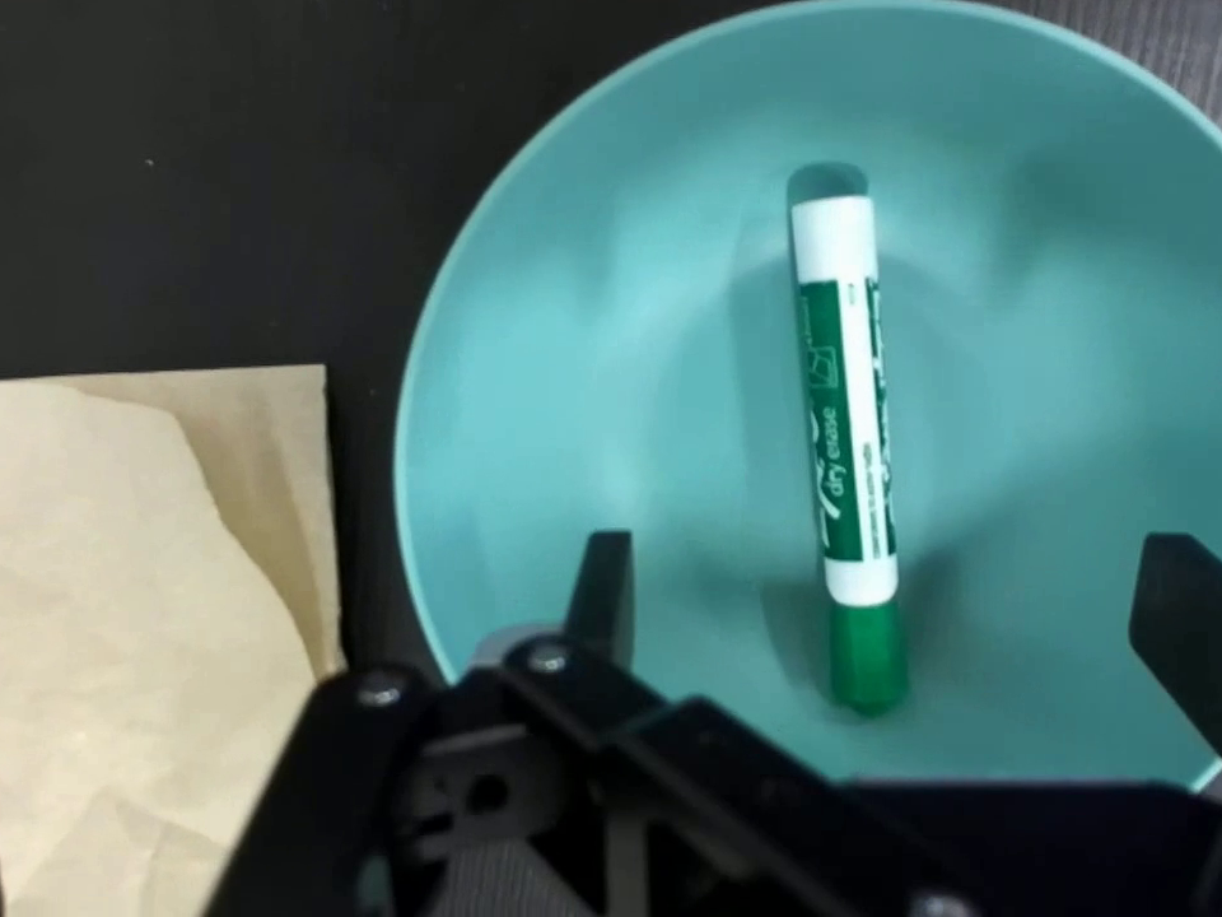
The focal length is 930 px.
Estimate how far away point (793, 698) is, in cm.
23.6
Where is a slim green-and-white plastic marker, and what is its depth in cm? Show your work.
Pixel: (848, 409)
Edges: (827, 166), (867, 715)
Apparent span = sqrt((867 - 827)^2 + (715 - 166)^2) = 550 px
Physical span ≈ 13.0 cm
Distance from the camera = focal length * physical span / apparent span = 930 * 13.0 / 550 = 22.0 cm
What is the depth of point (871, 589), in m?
0.221
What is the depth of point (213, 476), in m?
0.240
